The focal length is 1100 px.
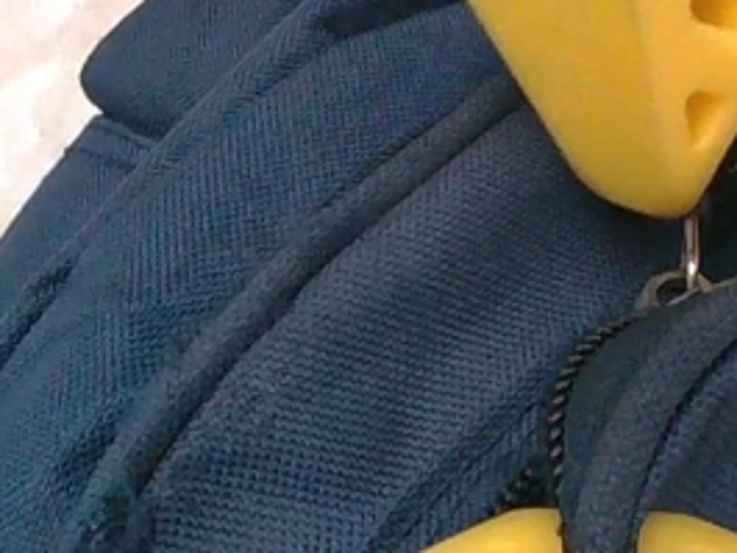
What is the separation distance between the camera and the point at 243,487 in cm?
11.2

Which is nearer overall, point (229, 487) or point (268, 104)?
point (229, 487)

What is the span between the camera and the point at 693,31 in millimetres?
93

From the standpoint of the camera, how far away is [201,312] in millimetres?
128

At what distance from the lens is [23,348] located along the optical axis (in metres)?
0.140

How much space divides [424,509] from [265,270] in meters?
0.031

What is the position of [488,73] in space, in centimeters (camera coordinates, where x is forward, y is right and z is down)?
(13.7, 1.5, -2.6)

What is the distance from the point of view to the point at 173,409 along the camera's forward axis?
0.382 feet

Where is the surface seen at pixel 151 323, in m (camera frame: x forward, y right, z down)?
(0.129, -0.023, 0.005)

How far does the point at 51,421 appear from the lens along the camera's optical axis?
129 mm

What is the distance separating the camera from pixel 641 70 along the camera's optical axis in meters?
0.096

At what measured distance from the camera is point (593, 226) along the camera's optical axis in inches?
4.98

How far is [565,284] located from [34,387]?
2.41 inches

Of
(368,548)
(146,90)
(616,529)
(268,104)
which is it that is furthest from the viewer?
(146,90)

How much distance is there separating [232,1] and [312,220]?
65mm

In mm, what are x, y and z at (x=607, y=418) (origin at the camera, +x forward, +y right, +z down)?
(96, 21, 12)

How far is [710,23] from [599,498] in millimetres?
45

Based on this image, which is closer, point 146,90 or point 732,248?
point 732,248

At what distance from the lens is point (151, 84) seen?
0.184 m

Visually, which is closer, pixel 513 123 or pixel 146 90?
pixel 513 123

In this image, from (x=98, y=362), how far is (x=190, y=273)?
14mm

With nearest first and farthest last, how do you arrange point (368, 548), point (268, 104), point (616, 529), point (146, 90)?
point (616, 529) < point (368, 548) < point (268, 104) < point (146, 90)

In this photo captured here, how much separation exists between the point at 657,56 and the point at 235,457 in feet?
0.183
